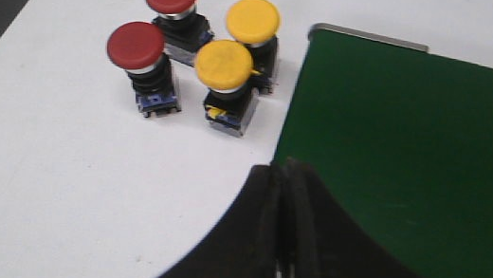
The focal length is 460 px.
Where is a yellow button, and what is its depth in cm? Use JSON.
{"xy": [253, 19], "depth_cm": 31.8}
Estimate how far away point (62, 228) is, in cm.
32.2
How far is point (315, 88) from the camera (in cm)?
29.6
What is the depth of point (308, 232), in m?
0.083
